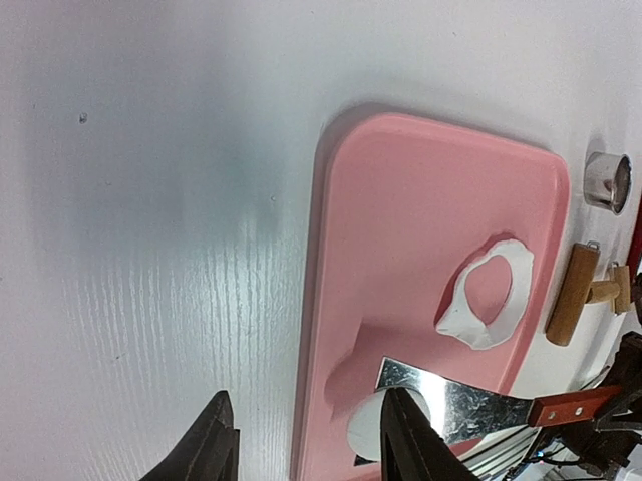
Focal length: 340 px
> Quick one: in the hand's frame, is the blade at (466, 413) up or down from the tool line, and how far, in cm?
Shift 10 cm down.
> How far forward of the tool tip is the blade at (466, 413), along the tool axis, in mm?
Still 58 mm.
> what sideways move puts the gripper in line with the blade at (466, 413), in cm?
Approximately 10 cm right.
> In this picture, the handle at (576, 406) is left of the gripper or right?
The answer is right.
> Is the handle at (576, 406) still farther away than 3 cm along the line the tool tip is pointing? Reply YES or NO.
YES.
